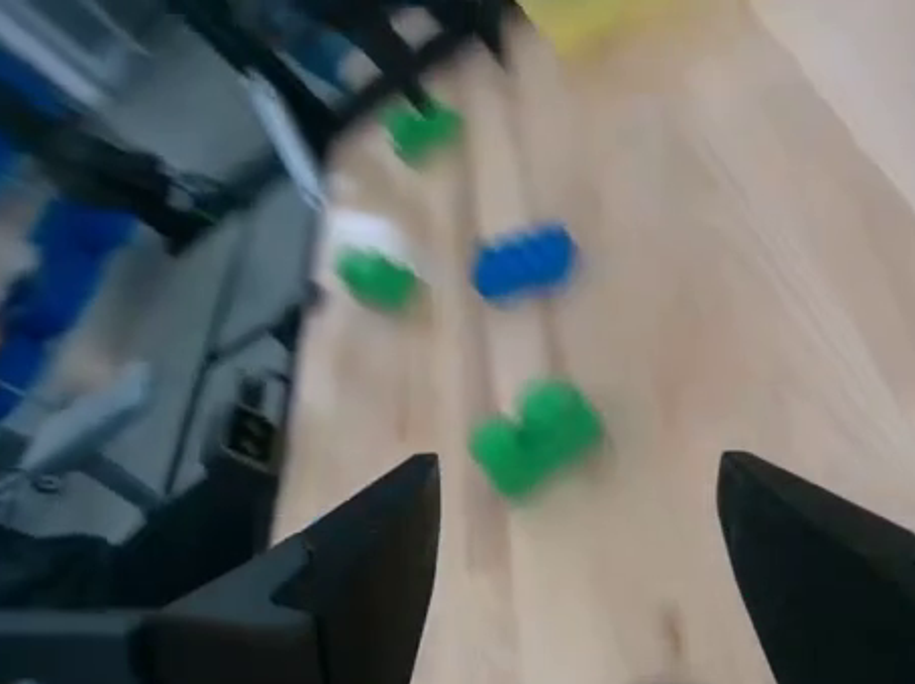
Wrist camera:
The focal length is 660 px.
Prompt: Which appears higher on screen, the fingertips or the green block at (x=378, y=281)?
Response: The green block at (x=378, y=281)

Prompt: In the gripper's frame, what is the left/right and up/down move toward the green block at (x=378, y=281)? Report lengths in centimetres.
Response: Left: 10.9 centimetres, then down: 5.2 centimetres

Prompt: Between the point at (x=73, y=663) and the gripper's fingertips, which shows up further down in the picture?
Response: The point at (x=73, y=663)

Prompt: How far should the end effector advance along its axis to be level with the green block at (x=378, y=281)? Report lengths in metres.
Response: Approximately 0.370 metres

